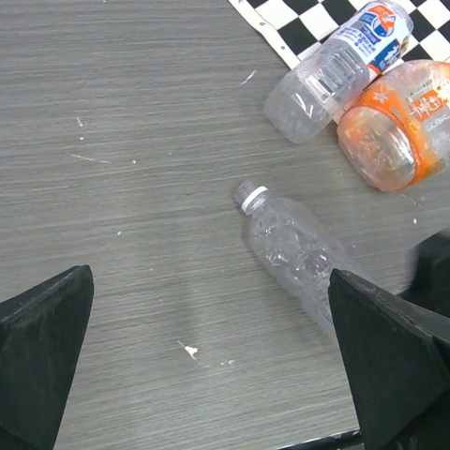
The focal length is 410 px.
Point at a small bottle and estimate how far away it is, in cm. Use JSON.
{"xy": [300, 252], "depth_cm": 40.4}
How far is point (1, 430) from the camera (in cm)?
8.7
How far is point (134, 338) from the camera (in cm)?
36.5
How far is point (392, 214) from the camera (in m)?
0.439
